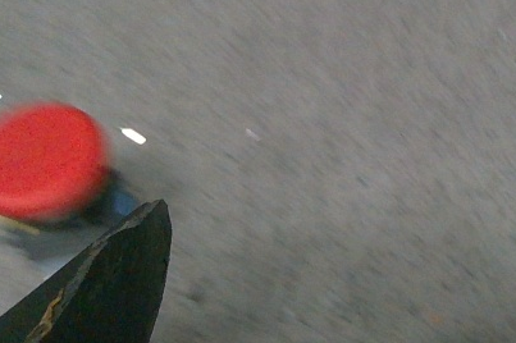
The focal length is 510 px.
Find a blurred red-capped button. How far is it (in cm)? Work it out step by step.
Pixel: (36, 161)
Opposite edges: (15, 109), (62, 223)
Size in the image = sqrt((62 - 15)**2 + (223 - 109)**2) = 123 px
Actual size ~ 3.8 cm
Distance = focal length * actual size / size in the image = 510 * 3.8 / 123 = 15.8 cm
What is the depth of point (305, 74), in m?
0.28
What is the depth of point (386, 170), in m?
0.25
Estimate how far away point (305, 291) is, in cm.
21.0
